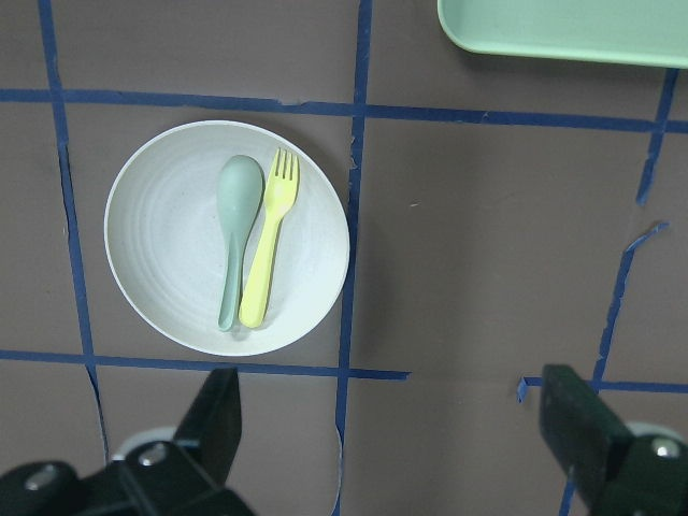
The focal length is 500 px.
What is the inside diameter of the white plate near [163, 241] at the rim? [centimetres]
18.4
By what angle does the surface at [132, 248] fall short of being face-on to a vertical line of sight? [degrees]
37
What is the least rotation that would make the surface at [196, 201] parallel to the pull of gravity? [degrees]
84
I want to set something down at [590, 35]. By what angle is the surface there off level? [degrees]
0
